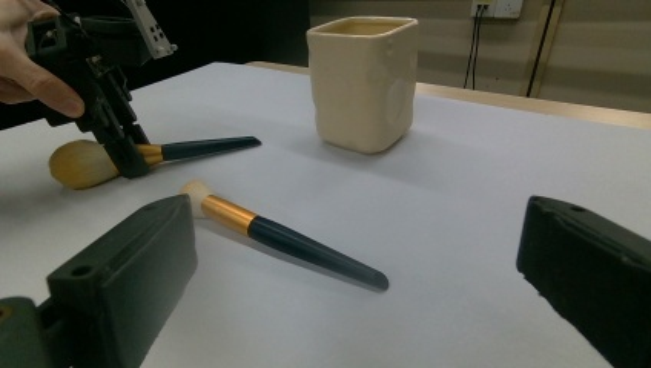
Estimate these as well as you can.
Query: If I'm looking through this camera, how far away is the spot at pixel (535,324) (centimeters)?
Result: 16.7
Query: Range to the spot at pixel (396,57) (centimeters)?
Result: 27.4
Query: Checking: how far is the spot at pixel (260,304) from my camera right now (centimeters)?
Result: 19.2
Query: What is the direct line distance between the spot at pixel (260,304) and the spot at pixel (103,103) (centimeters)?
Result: 21.6
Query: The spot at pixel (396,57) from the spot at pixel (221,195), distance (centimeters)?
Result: 18.7
